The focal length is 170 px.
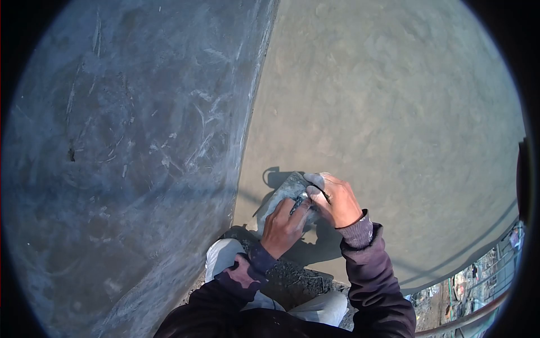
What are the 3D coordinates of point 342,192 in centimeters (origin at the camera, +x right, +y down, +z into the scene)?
(12.3, 1.7, 25.7)

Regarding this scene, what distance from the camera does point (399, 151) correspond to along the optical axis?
0.289m

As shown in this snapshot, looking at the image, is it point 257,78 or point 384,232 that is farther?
point 384,232

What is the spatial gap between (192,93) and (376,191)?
449 millimetres

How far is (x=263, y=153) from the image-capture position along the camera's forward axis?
472 millimetres

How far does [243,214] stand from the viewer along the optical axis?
0.773 m

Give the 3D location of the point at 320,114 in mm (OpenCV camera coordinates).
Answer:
(115, -143, 336)

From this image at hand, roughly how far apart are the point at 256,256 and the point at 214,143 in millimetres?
236

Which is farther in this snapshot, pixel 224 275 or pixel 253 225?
pixel 253 225

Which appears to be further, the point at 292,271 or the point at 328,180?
the point at 292,271

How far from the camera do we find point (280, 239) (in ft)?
1.009

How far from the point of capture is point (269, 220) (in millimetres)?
327

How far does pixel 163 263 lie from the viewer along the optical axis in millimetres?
333

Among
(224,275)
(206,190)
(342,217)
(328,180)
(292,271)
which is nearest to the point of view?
(342,217)

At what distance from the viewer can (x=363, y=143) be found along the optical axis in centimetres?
32.8

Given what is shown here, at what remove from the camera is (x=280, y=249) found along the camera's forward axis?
318mm

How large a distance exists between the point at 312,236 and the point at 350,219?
408mm

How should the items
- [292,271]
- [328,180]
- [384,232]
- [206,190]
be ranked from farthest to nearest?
[292,271]
[384,232]
[206,190]
[328,180]

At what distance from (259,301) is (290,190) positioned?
40.0 centimetres

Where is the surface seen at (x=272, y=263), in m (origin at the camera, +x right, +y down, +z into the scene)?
(0.014, 0.163, 0.321)

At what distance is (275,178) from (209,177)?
207 mm

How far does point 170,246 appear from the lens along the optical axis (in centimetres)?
33.8

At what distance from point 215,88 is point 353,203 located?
286mm
